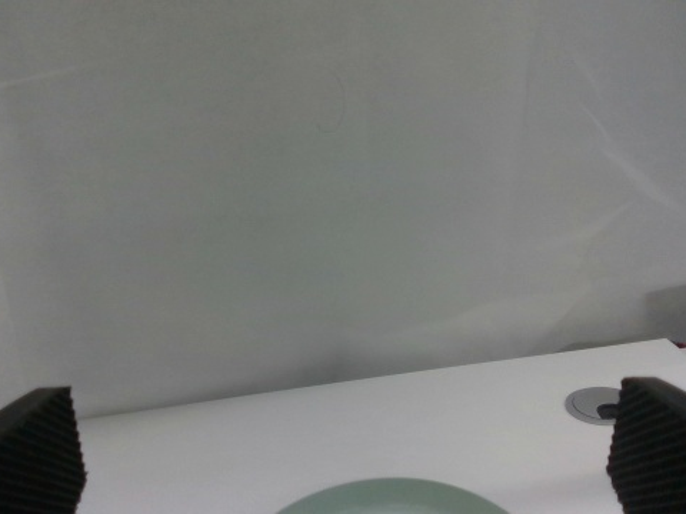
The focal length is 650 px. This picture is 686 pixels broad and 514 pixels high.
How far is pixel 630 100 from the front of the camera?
604 millimetres

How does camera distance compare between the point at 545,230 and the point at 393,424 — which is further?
the point at 545,230

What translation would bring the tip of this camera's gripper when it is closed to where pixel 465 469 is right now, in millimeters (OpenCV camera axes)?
(84, 120, 348)

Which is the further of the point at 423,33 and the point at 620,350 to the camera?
the point at 620,350

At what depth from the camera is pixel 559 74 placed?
1.922ft

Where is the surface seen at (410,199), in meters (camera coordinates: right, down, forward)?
(0.062, -0.053, 0.597)

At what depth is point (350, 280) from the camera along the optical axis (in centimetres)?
61.3

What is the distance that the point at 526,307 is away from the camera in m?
0.650

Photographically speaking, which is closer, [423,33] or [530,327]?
[423,33]

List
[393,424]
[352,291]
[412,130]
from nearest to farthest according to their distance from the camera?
[393,424] → [412,130] → [352,291]

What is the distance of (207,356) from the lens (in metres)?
0.615

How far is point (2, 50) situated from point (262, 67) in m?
0.208

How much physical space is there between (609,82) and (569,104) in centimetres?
4.1

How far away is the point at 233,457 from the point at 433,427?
0.162 meters

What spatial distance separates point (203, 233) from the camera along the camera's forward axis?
0.579 m

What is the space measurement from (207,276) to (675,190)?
0.455 m

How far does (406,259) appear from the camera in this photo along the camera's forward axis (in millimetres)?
615

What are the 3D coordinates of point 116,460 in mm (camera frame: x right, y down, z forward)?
(-187, 168, 530)

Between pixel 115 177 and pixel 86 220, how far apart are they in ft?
0.152

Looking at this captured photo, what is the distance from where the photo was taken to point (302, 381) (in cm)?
63.7

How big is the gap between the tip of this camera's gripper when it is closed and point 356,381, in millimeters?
500

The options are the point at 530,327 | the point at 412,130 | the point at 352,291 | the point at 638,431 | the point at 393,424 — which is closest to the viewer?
the point at 638,431

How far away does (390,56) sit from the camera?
55.7 cm

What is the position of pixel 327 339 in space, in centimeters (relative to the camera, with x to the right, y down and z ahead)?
(-1.5, 8.0, 62.8)

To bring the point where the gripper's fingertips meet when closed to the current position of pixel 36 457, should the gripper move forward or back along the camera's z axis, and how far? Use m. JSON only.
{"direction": "back", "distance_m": 0.020}

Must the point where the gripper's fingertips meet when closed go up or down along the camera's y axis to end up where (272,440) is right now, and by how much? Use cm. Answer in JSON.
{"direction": "down", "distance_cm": 12.0}

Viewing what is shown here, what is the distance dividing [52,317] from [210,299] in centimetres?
14.3
